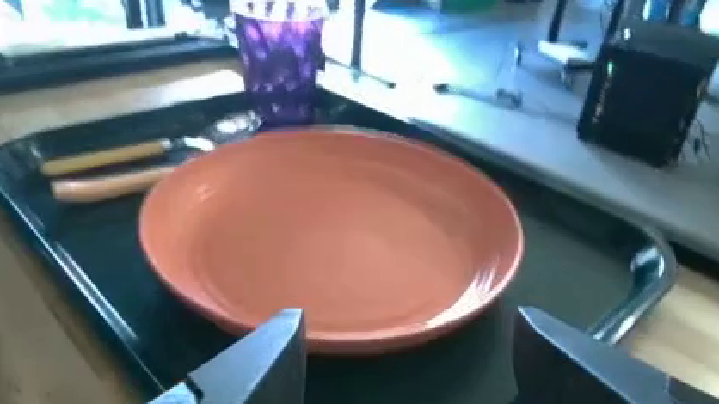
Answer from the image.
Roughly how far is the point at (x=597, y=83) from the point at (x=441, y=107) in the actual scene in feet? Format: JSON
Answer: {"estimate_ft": 2.7}
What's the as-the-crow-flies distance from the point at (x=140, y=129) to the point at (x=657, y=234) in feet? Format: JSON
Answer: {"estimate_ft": 1.5}
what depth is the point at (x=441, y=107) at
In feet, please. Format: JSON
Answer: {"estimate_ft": 10.4}
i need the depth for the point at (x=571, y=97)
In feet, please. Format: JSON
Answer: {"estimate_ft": 11.2}
